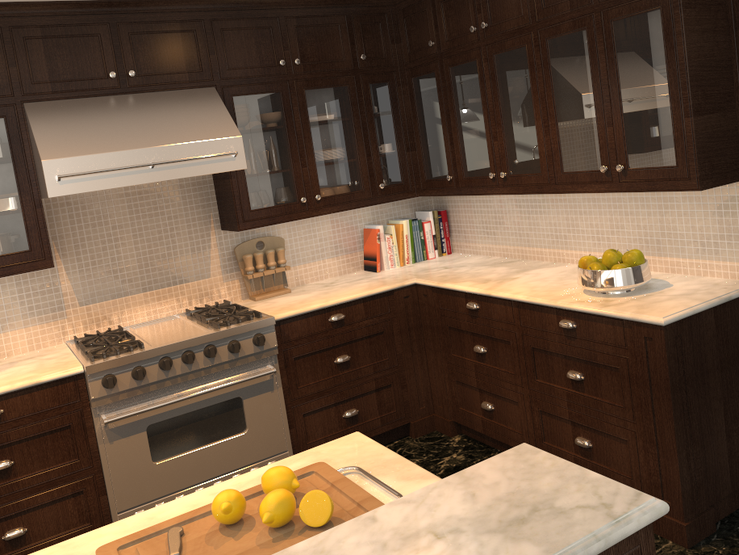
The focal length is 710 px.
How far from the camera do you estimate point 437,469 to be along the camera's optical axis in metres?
3.78

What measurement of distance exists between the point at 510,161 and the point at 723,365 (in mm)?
1415

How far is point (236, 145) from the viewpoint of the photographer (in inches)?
139

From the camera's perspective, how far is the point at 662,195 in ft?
10.7

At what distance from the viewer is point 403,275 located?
427 centimetres

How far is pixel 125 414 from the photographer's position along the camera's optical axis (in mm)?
3340

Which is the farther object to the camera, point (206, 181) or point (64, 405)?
point (206, 181)

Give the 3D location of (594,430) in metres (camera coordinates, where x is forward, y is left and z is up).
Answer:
(3.15, -0.98, -0.66)

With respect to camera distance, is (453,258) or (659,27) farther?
(453,258)

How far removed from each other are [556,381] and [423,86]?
191 centimetres

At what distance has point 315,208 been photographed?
162 inches

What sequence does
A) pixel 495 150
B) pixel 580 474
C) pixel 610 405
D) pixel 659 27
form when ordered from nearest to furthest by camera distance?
pixel 580 474
pixel 659 27
pixel 610 405
pixel 495 150

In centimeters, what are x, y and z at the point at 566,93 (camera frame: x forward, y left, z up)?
(322, -91, 85)

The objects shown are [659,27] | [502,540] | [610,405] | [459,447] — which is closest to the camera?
[502,540]

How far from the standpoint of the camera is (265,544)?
59.0 inches

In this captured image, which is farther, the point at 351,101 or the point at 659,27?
the point at 351,101

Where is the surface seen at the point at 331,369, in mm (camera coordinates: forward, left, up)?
(3925, 203, -495)

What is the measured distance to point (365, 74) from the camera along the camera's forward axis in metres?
4.19

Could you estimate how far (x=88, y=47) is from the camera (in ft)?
11.3

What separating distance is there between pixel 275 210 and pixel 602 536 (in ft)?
10.3

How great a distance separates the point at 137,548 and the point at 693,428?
7.00 ft

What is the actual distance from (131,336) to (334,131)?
1599mm

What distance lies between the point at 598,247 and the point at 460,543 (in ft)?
9.29
